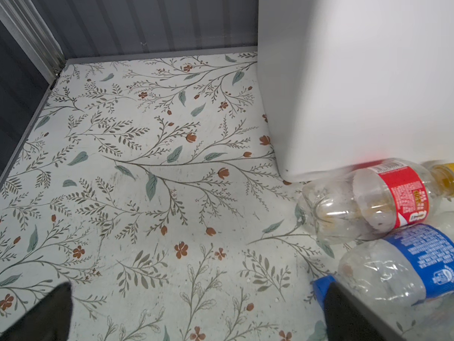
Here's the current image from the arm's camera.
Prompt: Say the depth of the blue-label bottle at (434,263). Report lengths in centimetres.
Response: about 23.1 centimetres

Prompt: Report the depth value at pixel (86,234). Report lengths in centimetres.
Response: about 30.7 centimetres

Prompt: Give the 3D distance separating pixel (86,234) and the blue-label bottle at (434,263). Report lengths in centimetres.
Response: about 35.2 centimetres

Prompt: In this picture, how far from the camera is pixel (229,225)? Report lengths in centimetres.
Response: about 30.7 centimetres

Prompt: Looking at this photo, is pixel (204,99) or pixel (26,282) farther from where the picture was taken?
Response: pixel (204,99)

